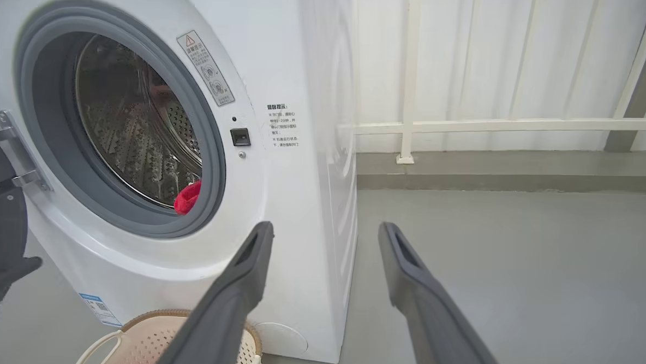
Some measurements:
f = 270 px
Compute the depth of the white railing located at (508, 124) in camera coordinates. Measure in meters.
1.121 meters
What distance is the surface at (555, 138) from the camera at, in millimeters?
1194 millimeters
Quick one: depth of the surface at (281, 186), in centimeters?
32.9 centimeters
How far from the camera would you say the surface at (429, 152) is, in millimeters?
1325 millimeters
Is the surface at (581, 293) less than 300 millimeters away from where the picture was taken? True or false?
false
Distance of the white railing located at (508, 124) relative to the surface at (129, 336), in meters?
1.404 meters
